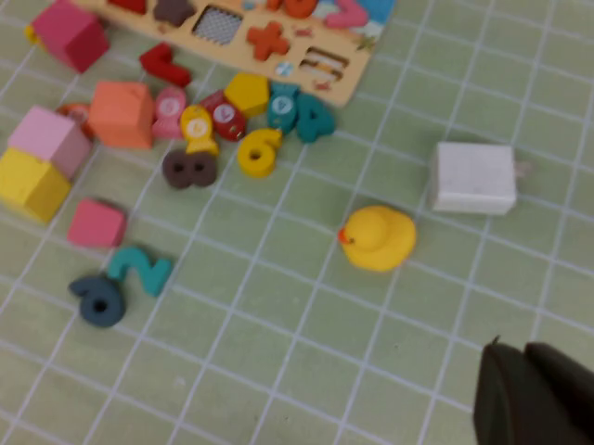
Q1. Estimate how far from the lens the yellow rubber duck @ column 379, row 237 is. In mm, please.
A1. 384

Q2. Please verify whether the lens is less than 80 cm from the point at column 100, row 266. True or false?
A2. true

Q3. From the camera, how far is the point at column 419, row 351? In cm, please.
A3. 39.2

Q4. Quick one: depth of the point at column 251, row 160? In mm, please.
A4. 430

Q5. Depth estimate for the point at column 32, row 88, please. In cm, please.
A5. 45.9

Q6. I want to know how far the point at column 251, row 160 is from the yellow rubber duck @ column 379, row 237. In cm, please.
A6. 11.7

